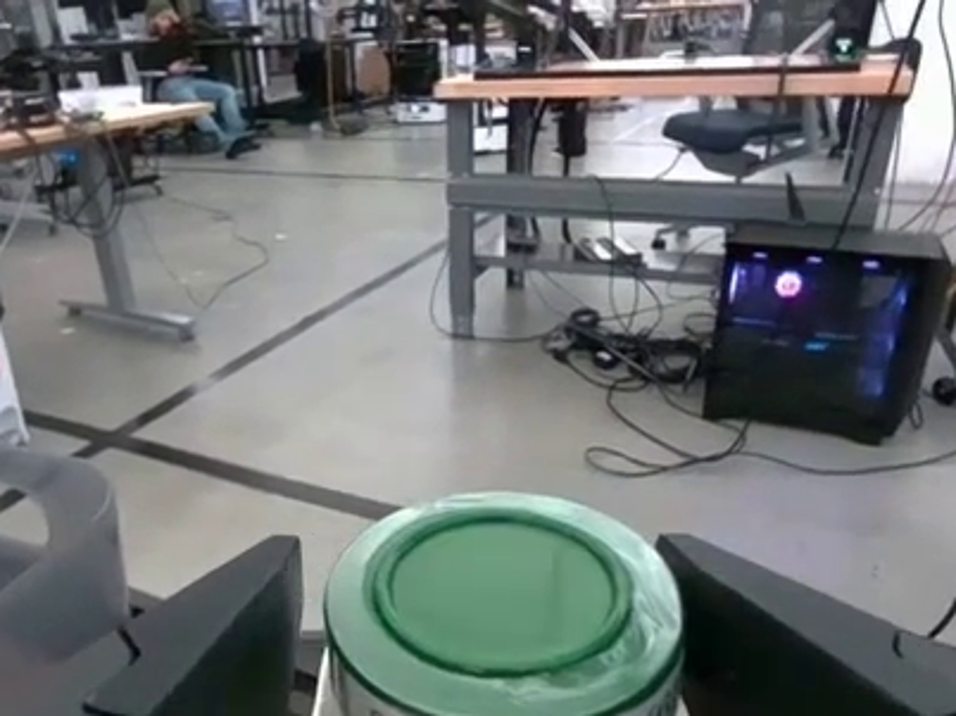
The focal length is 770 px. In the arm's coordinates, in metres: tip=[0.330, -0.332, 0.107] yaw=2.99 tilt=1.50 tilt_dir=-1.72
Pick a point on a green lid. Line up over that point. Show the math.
Green lid: pixel (502, 624)
Spot straight below the gripper: (475, 562)
Offset right in the image ≈ 0.001 m
Offset up in the image ≈ -0.022 m
Image right, in the arm's axes = (cos(yaw), sin(yaw)) = (cos(2.99), sin(2.99)) = (-0.989, 0.151)
Image up, in the arm's axes = (-sin(yaw), cos(yaw)) = (-0.151, -0.989)
Move = offset right * image right + offset up * image up = 0.001 * (-0.989, 0.151) + (-0.022) * (-0.151, -0.989) = (0.002, 0.022) m
New position = tip + move = (0.330, -0.332) + (0.002, 0.022) = (0.332, -0.310) m
Distance to move = sqrt(0.002^2 + 0.022^2) = 0.022 m
Already lined up (within 0.02 m)? 0.022 >= 0.02, so no
